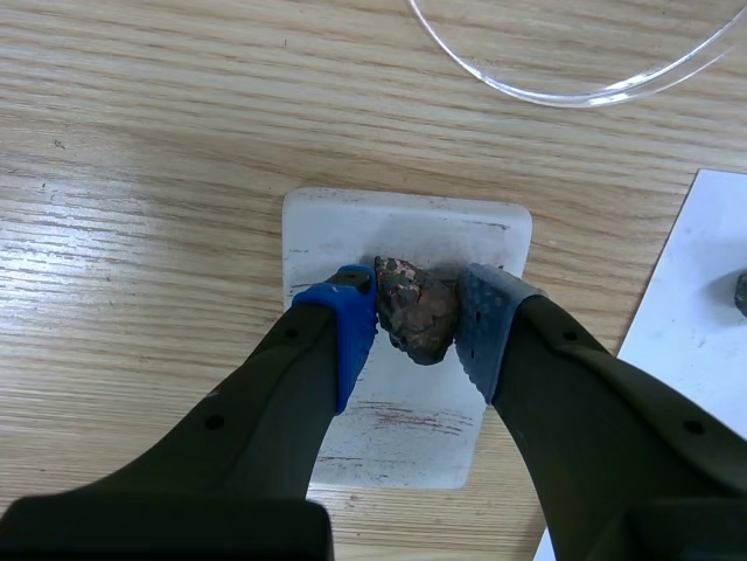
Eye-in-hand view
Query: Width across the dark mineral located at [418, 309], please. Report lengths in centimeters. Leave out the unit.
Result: 2.3
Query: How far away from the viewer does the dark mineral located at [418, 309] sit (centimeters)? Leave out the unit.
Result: 12.8
